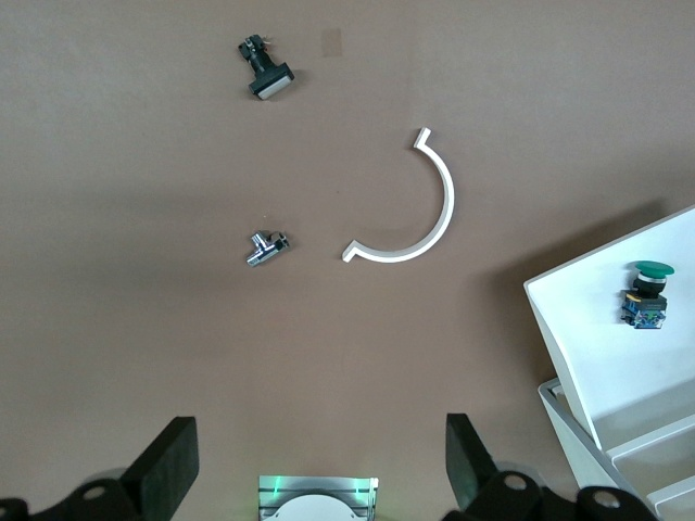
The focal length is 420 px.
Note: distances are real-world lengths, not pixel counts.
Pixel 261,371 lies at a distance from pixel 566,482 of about 21.4 inches.
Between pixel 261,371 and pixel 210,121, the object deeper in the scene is pixel 261,371.
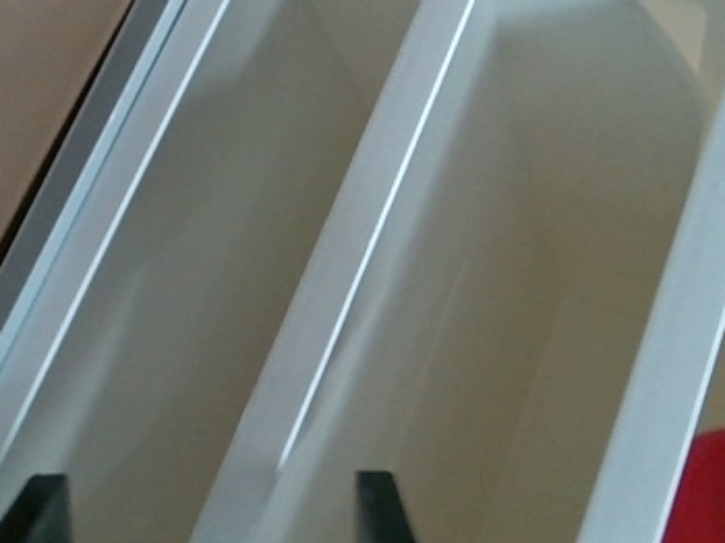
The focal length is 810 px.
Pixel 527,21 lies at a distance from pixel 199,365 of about 5.3 inches.
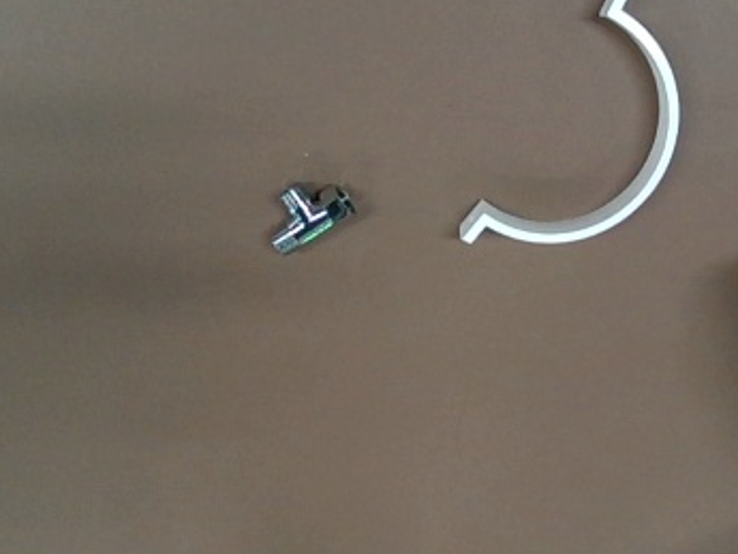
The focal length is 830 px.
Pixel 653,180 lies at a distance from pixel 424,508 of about 12.1 inches.
